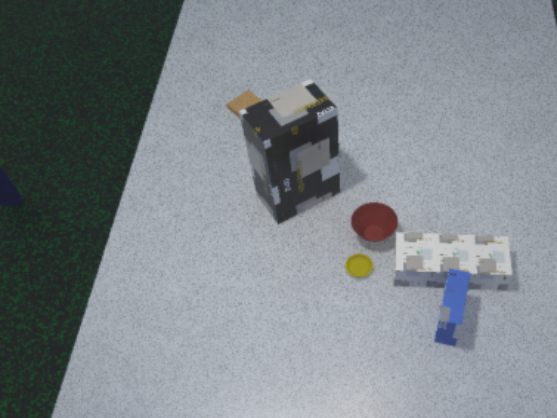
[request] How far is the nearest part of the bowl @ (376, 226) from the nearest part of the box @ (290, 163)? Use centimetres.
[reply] 8cm
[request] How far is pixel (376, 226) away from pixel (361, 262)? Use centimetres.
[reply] 9cm
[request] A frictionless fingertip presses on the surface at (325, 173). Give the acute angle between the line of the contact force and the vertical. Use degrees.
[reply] 90°
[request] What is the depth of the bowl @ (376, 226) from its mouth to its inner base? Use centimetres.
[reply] 4cm
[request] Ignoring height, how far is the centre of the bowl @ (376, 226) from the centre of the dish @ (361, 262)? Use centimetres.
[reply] 8cm
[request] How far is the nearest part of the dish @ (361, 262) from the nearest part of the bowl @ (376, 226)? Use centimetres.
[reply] 3cm
